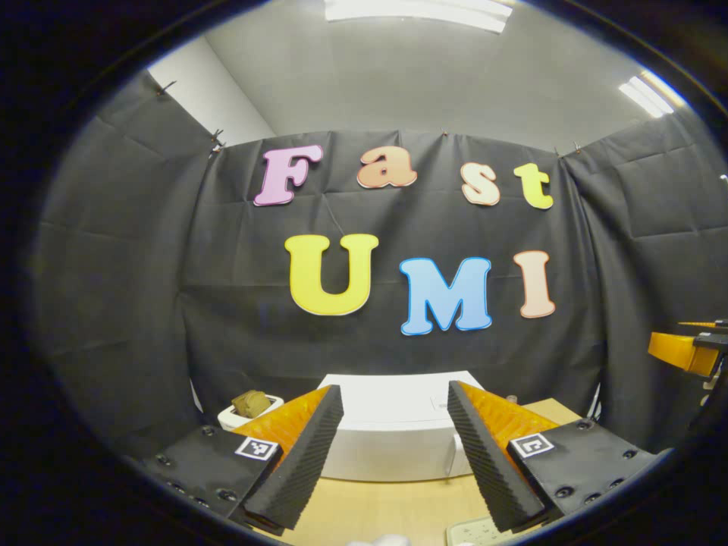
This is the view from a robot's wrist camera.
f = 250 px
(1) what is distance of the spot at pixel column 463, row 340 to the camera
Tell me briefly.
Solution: In camera coordinates, the spot at pixel column 463, row 340 has a depth of 81.9 centimetres.
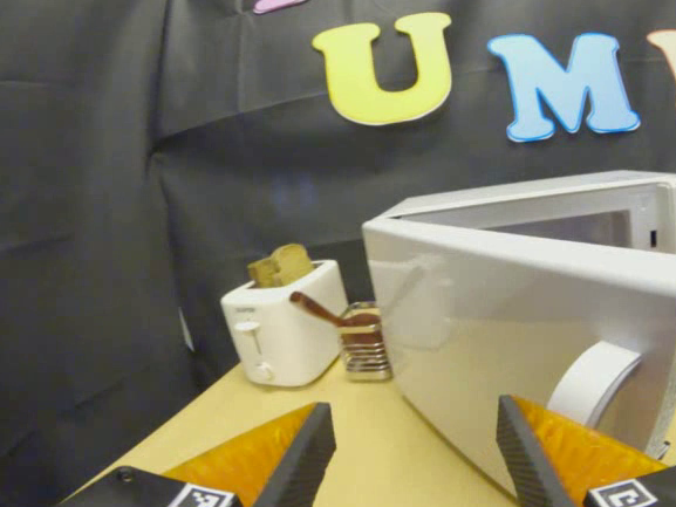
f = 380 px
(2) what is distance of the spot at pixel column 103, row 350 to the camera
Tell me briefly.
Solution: In camera coordinates, the spot at pixel column 103, row 350 has a depth of 71.9 centimetres.
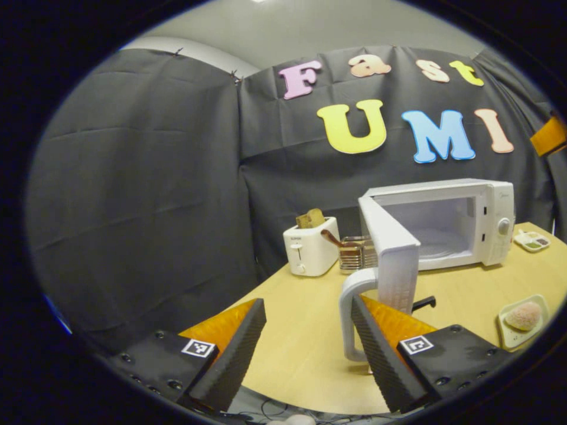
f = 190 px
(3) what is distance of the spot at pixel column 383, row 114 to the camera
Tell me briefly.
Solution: In camera coordinates, the spot at pixel column 383, row 114 has a depth of 72.8 centimetres.
